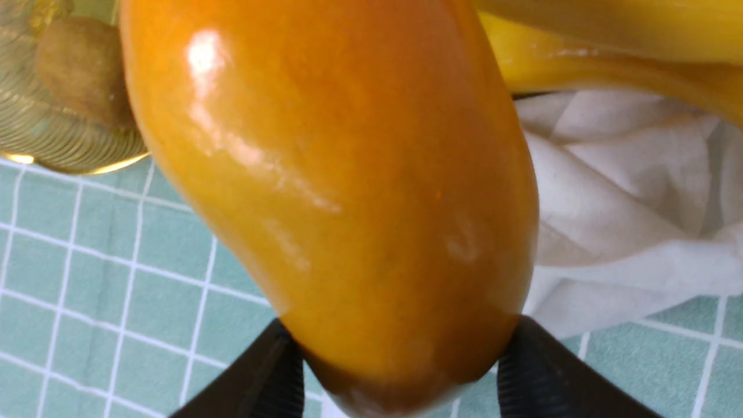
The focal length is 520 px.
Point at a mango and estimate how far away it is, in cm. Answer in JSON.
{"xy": [336, 191], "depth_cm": 7.4}
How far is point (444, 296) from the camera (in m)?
0.085
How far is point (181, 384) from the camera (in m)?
0.296
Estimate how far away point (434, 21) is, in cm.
7.3
